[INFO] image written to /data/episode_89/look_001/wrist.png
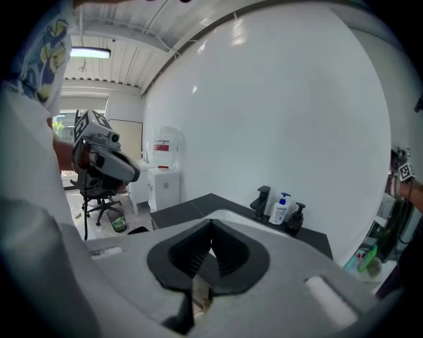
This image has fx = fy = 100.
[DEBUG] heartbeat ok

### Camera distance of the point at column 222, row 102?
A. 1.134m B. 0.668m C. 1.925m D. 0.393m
B

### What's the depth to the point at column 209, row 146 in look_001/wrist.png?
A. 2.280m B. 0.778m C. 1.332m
B

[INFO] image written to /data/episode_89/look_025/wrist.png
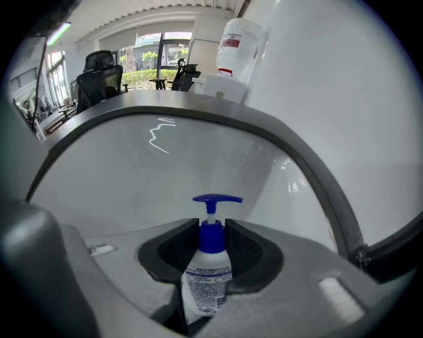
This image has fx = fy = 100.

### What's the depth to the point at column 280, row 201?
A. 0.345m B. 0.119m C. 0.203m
B

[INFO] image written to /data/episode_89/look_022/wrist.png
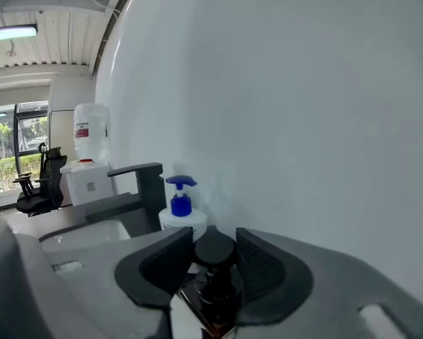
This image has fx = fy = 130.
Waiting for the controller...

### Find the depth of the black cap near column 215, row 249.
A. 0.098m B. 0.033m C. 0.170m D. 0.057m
A

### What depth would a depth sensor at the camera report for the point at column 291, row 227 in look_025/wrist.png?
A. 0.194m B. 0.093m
B

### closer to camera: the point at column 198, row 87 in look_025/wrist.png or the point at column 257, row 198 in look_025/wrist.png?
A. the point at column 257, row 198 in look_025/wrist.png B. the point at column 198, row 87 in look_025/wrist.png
A

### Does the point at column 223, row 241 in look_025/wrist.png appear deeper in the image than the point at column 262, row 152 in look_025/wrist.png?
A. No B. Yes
A

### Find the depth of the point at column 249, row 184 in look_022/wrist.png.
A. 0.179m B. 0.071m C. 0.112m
A

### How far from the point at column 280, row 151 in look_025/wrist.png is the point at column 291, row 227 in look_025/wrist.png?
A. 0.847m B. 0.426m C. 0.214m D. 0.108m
D

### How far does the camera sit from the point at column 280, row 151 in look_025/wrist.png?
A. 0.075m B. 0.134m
B

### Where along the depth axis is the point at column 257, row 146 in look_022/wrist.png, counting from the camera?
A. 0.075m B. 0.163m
B

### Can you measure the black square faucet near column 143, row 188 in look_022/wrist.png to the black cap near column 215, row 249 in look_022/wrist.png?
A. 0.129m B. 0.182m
B

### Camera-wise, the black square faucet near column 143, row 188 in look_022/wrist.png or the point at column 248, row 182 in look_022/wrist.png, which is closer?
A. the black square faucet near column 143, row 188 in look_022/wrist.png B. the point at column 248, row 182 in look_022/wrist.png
B

